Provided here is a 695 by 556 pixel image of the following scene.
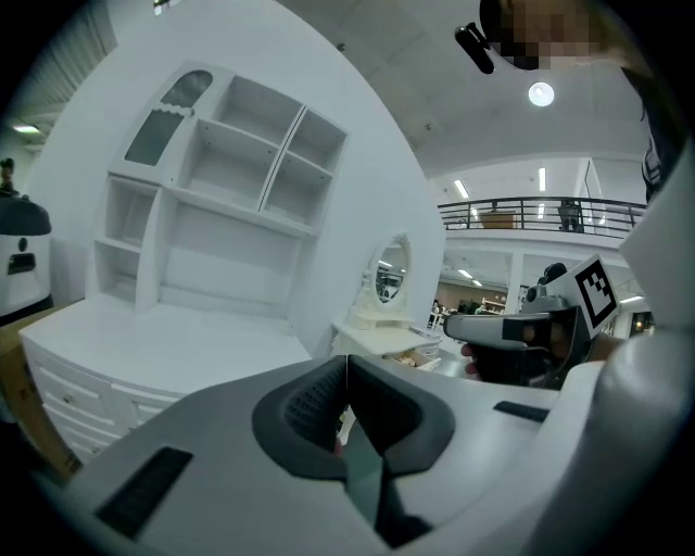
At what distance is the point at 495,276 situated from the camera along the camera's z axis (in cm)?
501.0

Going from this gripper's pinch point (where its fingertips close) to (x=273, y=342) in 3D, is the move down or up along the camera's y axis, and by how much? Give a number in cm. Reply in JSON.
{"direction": "down", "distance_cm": 24.2}

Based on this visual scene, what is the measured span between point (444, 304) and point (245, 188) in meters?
8.06

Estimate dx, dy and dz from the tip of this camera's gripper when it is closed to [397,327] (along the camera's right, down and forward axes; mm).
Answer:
(493, 441, 1384)

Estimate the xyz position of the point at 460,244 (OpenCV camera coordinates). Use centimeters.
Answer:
(314.0, -84.0, 391.2)

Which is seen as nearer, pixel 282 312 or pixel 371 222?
pixel 282 312

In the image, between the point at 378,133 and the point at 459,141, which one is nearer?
the point at 378,133

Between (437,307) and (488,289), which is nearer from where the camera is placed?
(488,289)

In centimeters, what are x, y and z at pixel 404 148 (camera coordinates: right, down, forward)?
(62.0, -134.2, 142.4)

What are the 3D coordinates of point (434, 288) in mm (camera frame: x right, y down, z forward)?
(1248, 176, 2132)

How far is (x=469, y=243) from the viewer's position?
3.69 metres

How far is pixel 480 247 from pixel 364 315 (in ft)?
13.29

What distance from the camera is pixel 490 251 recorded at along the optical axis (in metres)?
3.27

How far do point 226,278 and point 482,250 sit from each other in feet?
16.02

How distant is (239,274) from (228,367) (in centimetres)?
55.5

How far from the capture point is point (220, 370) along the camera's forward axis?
379 millimetres

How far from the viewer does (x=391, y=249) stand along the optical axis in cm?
154.5

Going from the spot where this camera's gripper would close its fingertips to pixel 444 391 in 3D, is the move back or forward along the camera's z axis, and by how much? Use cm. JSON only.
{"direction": "back", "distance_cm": 5.9}

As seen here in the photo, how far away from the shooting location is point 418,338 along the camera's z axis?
51.60 inches

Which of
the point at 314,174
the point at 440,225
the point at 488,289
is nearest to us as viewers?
the point at 314,174

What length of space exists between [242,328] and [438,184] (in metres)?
6.44

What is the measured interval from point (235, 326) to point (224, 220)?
549 mm

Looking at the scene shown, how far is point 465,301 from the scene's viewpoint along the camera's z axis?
20.123ft

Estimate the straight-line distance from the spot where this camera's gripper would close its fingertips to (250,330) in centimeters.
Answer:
77.4

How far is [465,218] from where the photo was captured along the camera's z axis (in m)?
4.00

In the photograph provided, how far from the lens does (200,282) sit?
2.313ft

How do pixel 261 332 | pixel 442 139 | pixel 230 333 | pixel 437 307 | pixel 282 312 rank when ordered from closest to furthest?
1. pixel 230 333
2. pixel 261 332
3. pixel 282 312
4. pixel 442 139
5. pixel 437 307
